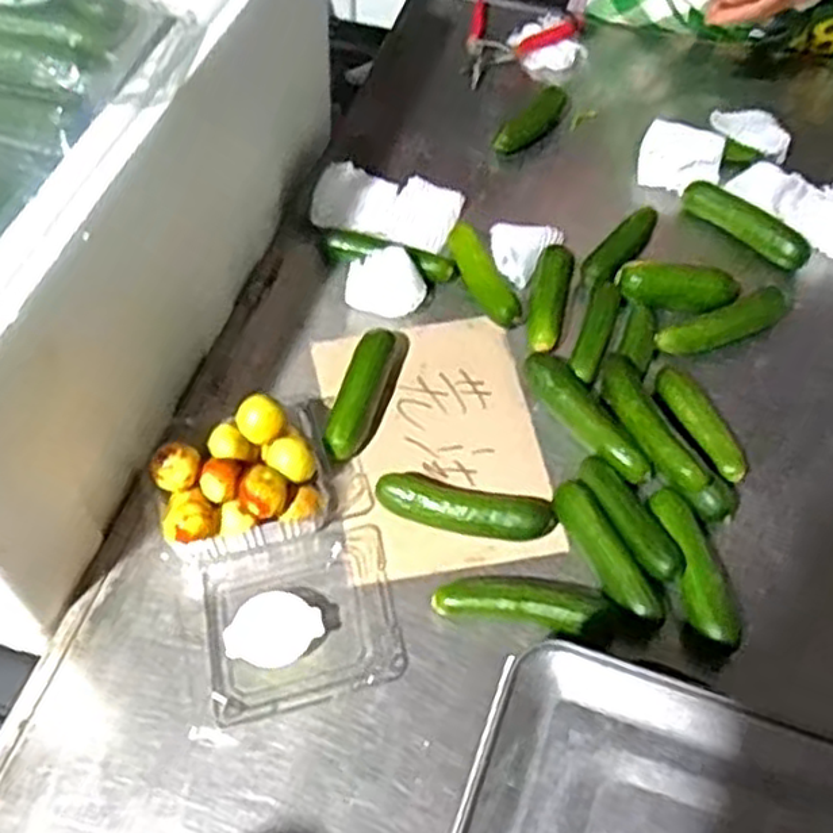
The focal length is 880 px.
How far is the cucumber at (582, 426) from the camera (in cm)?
70.5
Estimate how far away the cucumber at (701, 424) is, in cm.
71.4
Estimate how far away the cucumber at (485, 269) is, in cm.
80.2
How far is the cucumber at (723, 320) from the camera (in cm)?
77.3
